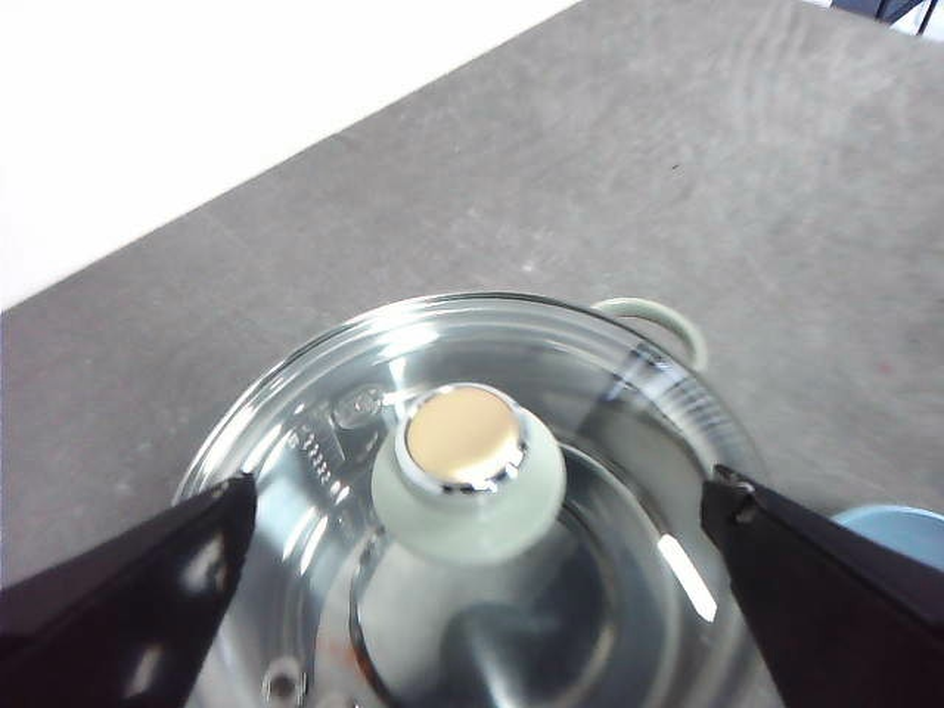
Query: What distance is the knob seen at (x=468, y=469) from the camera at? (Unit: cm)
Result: Looks like 22.3 cm.
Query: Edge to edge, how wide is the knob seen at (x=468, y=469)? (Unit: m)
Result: About 0.063 m.
